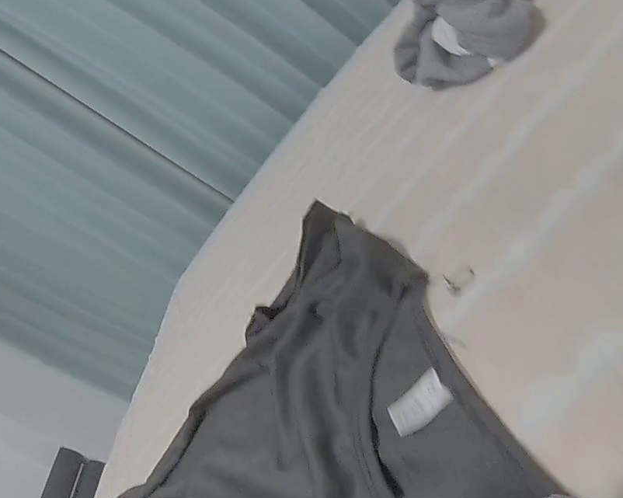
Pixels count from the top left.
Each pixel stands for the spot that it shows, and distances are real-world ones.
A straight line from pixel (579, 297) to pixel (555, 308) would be 0.011m long.
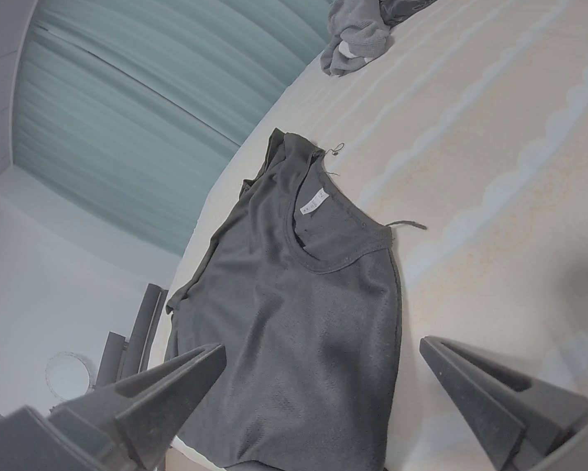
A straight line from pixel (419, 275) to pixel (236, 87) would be 1.665m long.
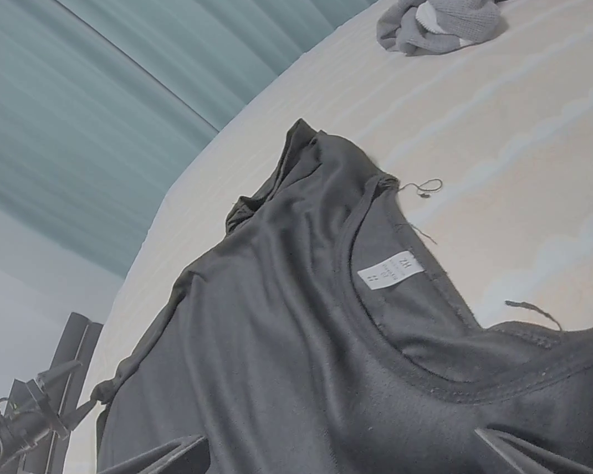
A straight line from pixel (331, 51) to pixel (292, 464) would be 0.882m long.
